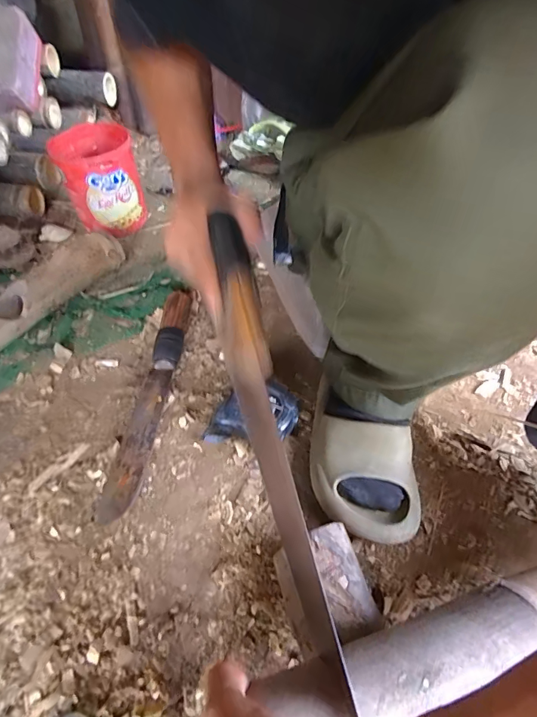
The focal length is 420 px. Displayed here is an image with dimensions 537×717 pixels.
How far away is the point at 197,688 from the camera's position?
348 mm

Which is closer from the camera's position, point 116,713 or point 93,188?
point 116,713

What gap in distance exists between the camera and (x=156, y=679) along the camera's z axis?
1.146ft

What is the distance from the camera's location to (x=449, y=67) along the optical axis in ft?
0.42

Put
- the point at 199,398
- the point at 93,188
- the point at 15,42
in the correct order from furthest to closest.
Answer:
the point at 15,42 → the point at 93,188 → the point at 199,398

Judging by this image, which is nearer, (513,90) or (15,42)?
(513,90)

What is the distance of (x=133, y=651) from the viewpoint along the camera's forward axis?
36.9 centimetres

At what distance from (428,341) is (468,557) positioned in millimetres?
342

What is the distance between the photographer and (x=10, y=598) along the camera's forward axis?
39.4 cm

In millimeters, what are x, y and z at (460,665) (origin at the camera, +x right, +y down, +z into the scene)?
(118, 188, 257)

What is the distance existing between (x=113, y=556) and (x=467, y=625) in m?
0.32

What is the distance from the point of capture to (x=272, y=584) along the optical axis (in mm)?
402

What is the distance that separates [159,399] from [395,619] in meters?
0.35

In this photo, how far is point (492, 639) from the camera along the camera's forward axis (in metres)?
0.27

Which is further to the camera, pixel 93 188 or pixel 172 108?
pixel 93 188

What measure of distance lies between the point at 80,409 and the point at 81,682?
29.5 cm

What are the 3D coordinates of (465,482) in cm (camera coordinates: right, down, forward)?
(22.1, 13.9, 47.0)

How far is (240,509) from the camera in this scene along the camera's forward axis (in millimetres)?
448

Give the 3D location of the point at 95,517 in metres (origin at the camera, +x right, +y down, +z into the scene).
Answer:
(-0.183, 0.168, 0.445)

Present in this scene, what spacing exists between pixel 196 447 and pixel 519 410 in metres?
0.41

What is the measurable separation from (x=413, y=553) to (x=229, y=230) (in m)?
0.35

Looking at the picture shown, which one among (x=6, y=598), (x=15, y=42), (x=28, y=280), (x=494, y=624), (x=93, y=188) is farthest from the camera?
(x=15, y=42)

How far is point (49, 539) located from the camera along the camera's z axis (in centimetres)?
42.7
